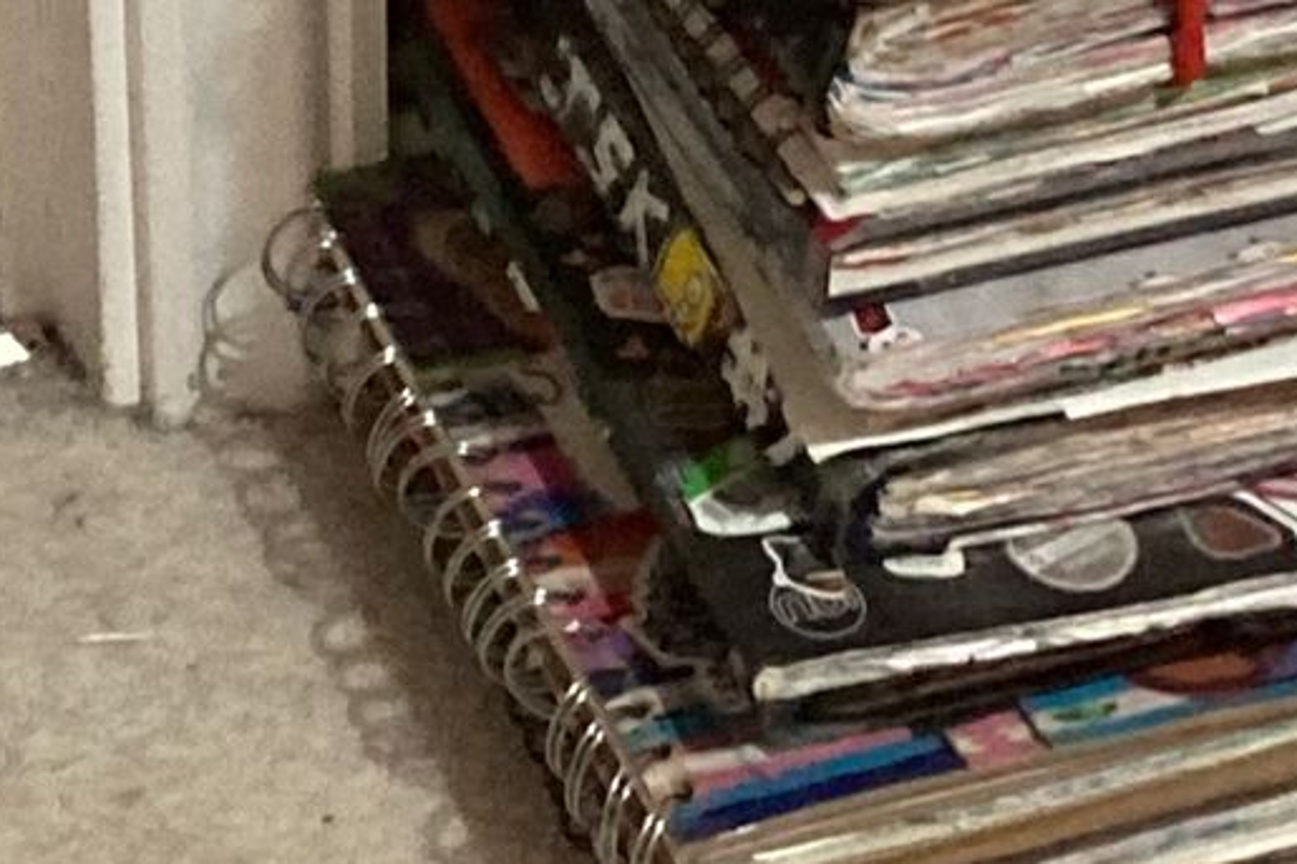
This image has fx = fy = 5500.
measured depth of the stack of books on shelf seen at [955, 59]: 1.18 meters
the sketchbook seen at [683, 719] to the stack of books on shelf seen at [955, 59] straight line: 0.18 meters
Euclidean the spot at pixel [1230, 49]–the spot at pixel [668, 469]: 0.17 meters
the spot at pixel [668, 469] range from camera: 1.26 meters
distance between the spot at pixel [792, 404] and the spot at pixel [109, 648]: 0.22 meters
